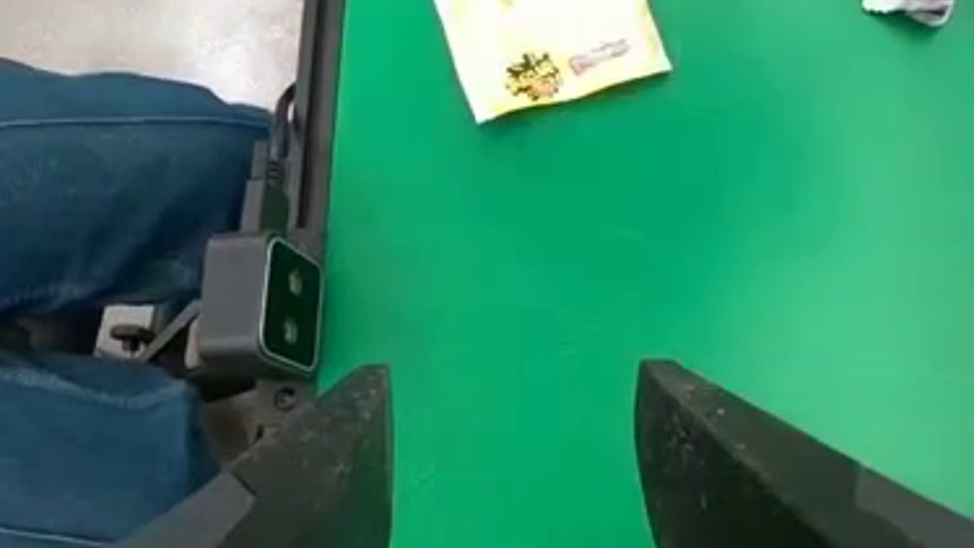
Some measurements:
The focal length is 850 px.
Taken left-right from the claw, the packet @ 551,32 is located 1.5 inches right.
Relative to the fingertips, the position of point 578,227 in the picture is higher.
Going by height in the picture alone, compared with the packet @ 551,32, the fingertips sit lower.
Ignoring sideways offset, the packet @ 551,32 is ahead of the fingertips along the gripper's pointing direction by 10.1 inches.
